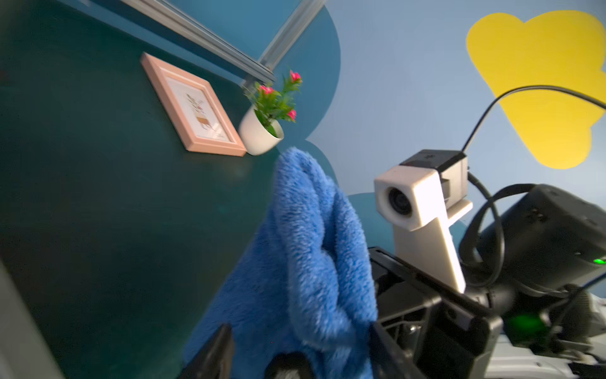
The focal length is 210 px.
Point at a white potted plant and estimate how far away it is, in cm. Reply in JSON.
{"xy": [262, 133], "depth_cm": 45.1}
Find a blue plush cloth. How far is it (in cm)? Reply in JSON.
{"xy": [329, 303], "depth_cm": 8.2}
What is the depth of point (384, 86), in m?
0.52
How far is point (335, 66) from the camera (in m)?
0.56
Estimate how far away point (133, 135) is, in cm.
29.6
